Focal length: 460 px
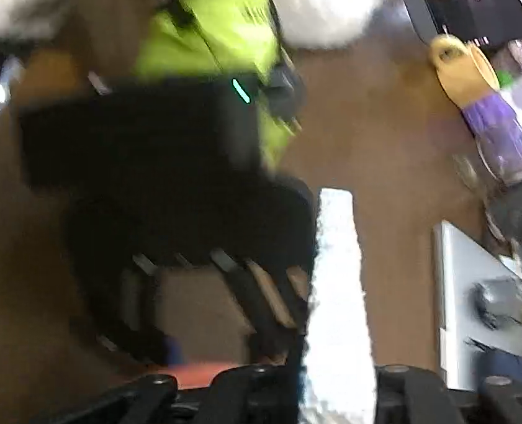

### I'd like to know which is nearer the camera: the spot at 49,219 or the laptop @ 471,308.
the spot at 49,219

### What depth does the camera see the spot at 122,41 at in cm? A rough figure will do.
about 35 centimeters

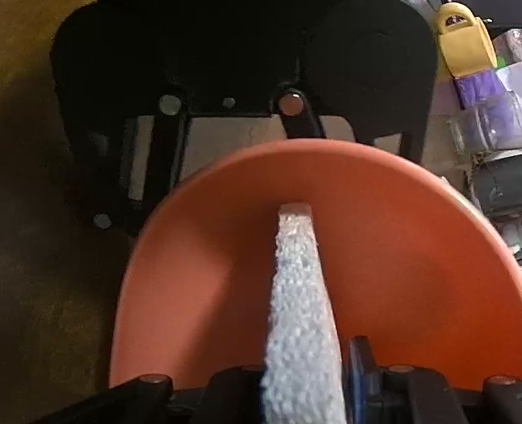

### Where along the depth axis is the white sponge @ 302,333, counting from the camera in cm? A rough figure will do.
about 9 centimeters

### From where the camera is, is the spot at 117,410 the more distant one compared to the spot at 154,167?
no

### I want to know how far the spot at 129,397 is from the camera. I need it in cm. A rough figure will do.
about 8 centimeters

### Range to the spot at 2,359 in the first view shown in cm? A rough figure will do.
about 21 centimeters

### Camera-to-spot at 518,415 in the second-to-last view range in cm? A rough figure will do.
about 7 centimeters

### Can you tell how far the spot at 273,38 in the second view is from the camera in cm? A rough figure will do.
about 11 centimeters

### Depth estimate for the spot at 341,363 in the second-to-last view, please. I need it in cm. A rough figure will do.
about 8 centimeters

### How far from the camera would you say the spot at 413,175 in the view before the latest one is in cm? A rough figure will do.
about 57 centimeters

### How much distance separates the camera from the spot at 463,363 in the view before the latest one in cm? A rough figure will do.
about 45 centimeters

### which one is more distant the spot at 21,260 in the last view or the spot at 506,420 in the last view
the spot at 21,260 in the last view

